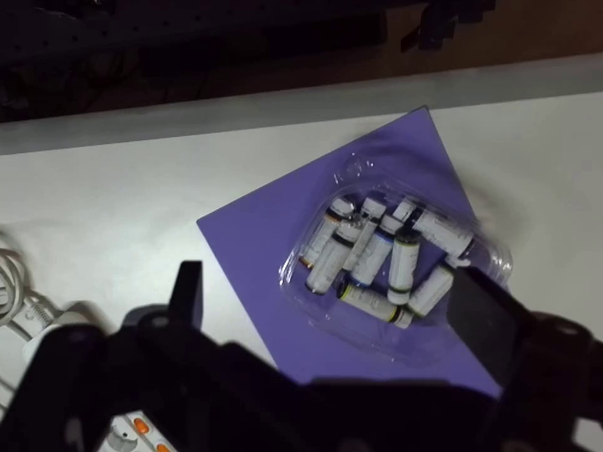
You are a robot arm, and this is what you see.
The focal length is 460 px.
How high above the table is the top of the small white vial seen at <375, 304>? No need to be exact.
Measured up from the table, the highest point of the small white vial seen at <375, 304> is at 3 cm.
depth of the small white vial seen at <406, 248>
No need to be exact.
Relative to the camera, the small white vial seen at <406, 248> sits at a depth of 44 cm.
